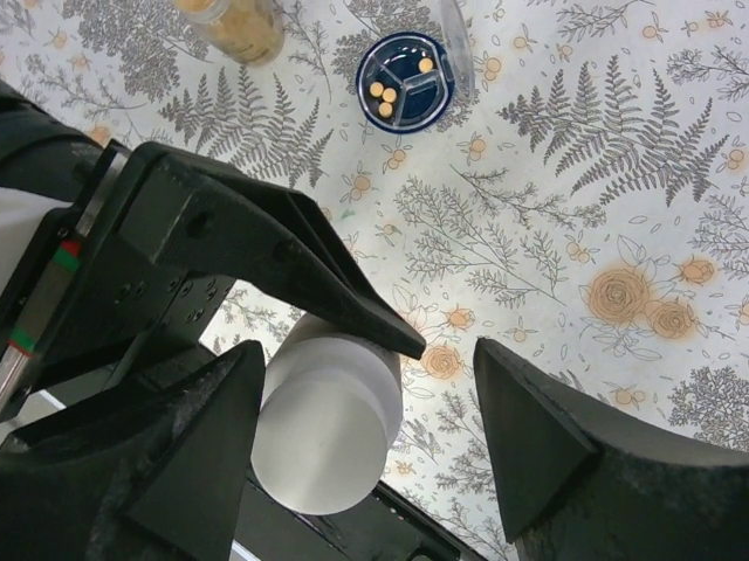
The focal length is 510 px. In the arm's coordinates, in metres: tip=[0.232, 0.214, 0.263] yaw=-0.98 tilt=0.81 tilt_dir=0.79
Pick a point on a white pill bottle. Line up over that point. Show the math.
White pill bottle: pixel (334, 406)
Where the gripper would land: (387, 331)
Error right in the image ≈ -0.007 m
Error up in the image ≈ -0.014 m
Image right, in the arm's axes = (cos(yaw), sin(yaw)) = (cos(-0.98), sin(-0.98)) = (0.557, -0.830)
Image up, in the arm's axes = (-sin(yaw), cos(yaw)) = (0.830, 0.557)
Move = error right × image right + error up × image up = -0.007 × (0.557, -0.830) + (-0.014) × (0.830, 0.557) = (-0.016, -0.002) m
Goal = tip + move = (0.232, 0.214) + (-0.016, -0.002) = (0.216, 0.212) m
Length of the move = √((-0.016)² + (-0.002)²) = 0.016 m
Lined up to begin with (within 0.02 m)? 0.016 < 0.02, so yes
